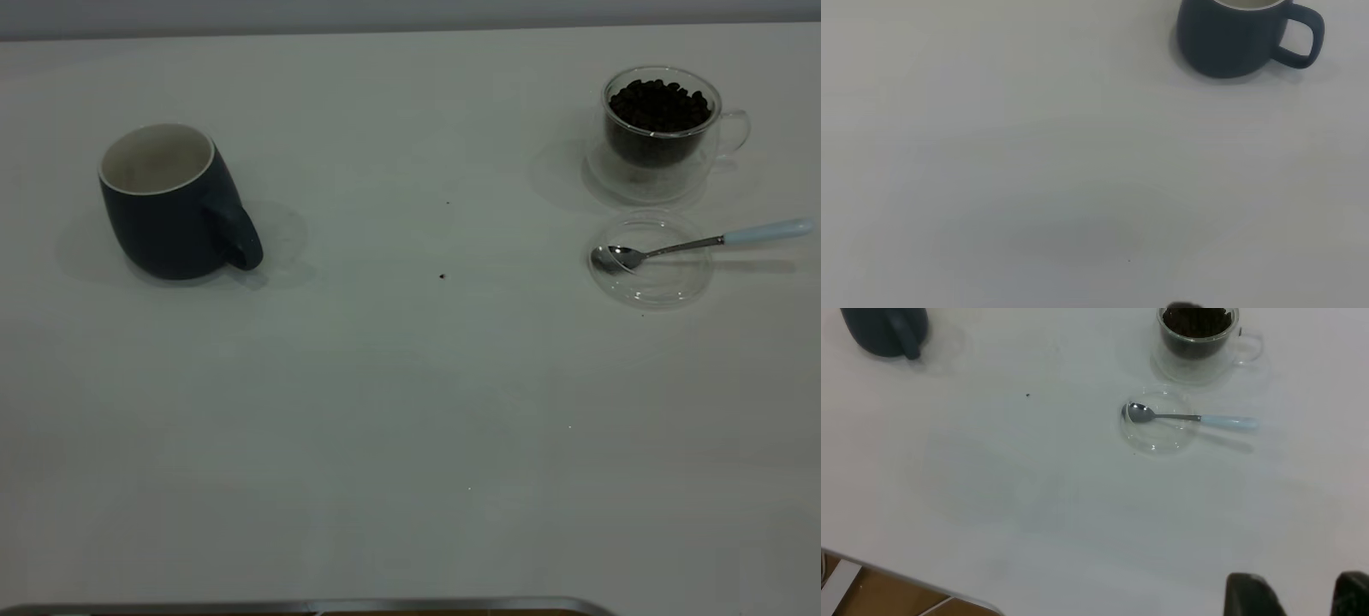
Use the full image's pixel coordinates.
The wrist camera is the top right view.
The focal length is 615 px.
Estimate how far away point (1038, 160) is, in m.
0.482
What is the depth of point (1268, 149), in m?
0.487
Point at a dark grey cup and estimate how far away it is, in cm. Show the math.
Pixel: (1237, 18)
Edge pixels: (1177, 17), (1322, 17)
Span in the image = 1322 - 1177 = 145 px
Actual span ≈ 10.9 cm
Distance = focal length * actual span / span in the image = 615 * 10.9 / 145 = 46.2 cm
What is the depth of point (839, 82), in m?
0.511
